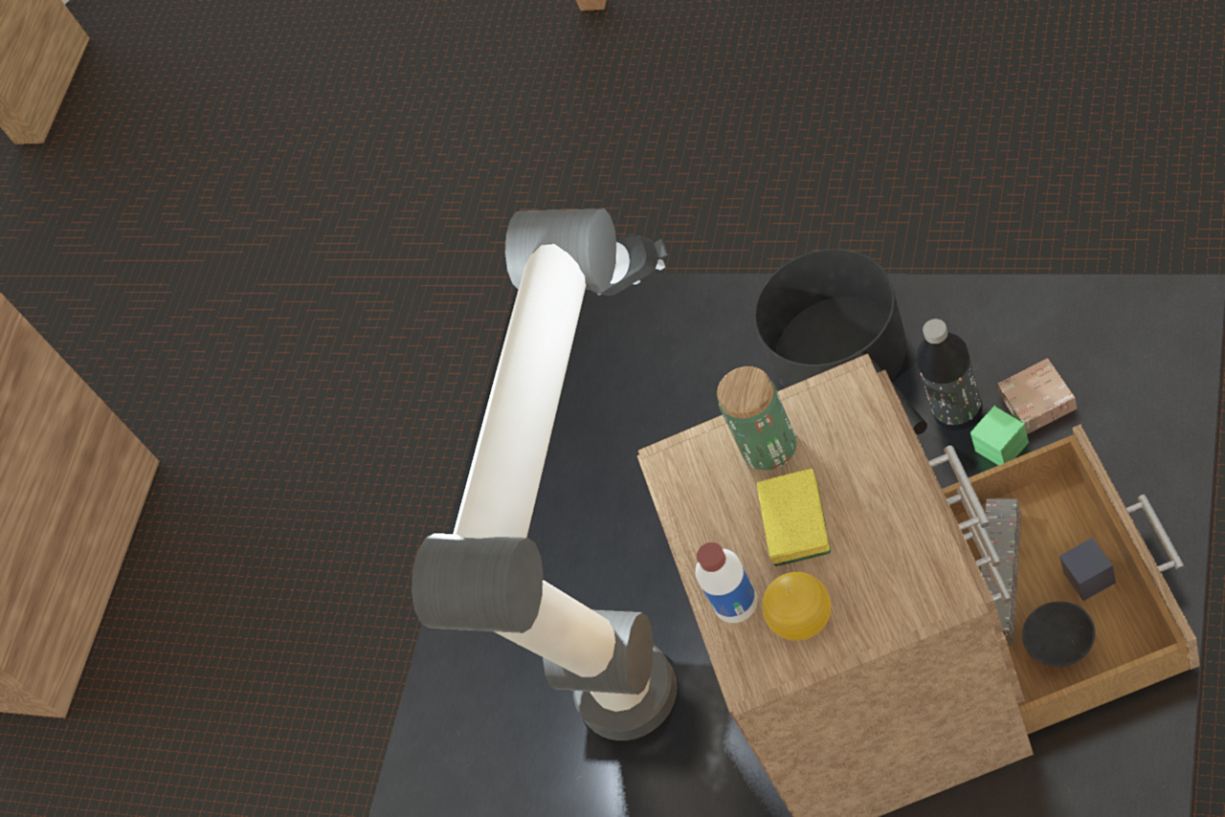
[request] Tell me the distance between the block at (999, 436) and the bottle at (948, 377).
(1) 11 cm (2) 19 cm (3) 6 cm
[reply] 1
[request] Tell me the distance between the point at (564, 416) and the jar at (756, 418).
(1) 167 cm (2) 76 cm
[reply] 2
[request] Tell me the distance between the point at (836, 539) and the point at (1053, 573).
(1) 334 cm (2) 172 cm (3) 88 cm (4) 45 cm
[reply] 4
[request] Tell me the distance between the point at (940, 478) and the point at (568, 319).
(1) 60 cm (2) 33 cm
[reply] 1
